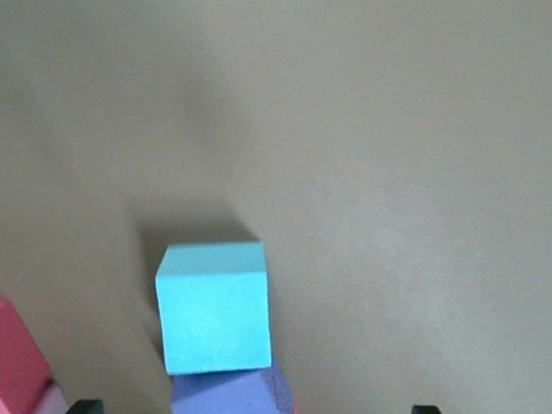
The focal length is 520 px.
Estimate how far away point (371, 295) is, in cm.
35.9
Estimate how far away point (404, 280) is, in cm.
35.8
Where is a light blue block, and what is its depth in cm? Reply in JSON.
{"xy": [211, 285], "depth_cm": 28.0}
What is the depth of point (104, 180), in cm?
32.2
